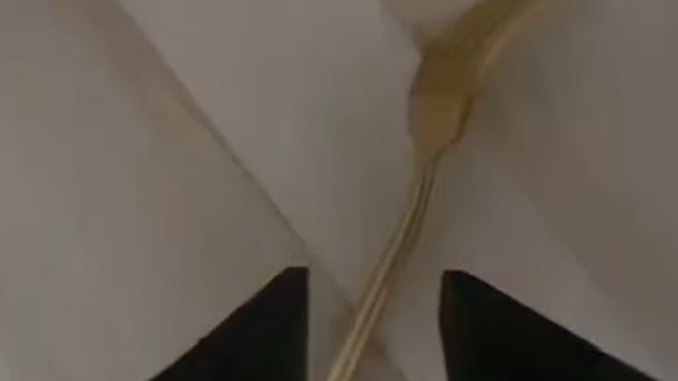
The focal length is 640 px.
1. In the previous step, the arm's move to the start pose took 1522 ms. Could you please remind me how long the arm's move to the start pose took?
The move to the start pose took 1522 ms.
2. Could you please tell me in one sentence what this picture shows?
The picture shows a gold-coloured fork lying on a pale surface, with two dark gripper fingers at the bottom edge.
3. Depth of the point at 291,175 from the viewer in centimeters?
Approximately 14.7 cm.
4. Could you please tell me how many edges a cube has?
A cube has 12 edges.
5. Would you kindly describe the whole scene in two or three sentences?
A slender gold-coloured fork lies on a pale surface marked with diagonal lines and soft brownish streaks. Two dark gripper fingers reach in from the bottom edge, one on each side of the fork's handle. The image is dim and somewhat blurry.
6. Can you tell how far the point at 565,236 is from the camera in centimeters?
Approximately 14.3 cm.
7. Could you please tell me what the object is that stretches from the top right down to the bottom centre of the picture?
It is a gold-coloured fork.
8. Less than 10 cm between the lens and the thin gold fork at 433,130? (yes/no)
No.
